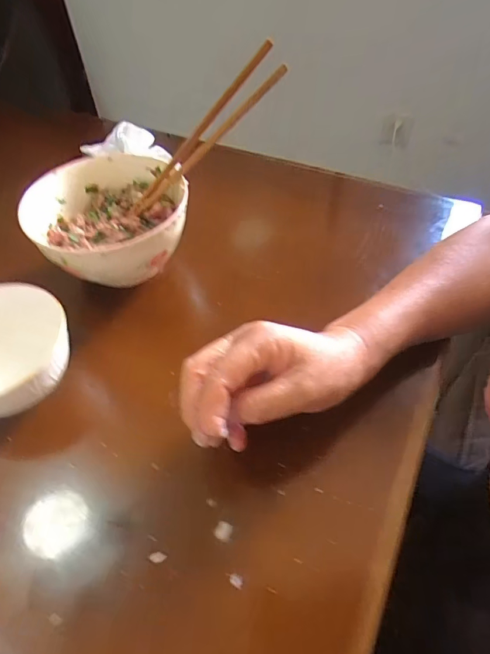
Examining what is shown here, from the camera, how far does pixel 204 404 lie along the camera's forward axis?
25.1 centimetres

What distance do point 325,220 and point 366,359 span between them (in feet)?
0.886

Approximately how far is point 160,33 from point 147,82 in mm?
197

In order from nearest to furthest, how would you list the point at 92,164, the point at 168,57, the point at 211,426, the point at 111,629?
the point at 211,426 → the point at 111,629 → the point at 92,164 → the point at 168,57

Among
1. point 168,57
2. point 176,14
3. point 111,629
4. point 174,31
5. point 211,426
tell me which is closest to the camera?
point 211,426

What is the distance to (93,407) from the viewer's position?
0.392 meters

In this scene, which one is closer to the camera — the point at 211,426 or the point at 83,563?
the point at 211,426

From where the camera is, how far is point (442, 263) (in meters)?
0.349

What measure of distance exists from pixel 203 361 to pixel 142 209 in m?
0.208

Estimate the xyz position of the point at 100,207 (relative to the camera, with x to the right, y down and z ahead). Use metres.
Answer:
(-0.148, -0.122, 0.429)

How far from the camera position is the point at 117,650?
268 mm

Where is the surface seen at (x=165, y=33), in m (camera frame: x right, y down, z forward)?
(-0.117, -0.434, 0.620)

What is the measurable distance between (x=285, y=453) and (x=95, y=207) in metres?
0.305

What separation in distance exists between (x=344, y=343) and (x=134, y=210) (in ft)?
0.826

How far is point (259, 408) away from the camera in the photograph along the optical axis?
257mm

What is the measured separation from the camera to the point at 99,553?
0.303m

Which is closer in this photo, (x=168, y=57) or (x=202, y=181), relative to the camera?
(x=202, y=181)

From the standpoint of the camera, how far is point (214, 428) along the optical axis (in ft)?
0.823

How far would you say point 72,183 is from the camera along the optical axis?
1.391 ft

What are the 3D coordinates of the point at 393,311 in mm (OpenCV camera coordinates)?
(115, -12, 325)

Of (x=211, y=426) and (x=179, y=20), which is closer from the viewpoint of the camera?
(x=211, y=426)

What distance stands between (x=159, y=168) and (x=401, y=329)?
28.1cm

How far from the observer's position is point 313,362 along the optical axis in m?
0.266
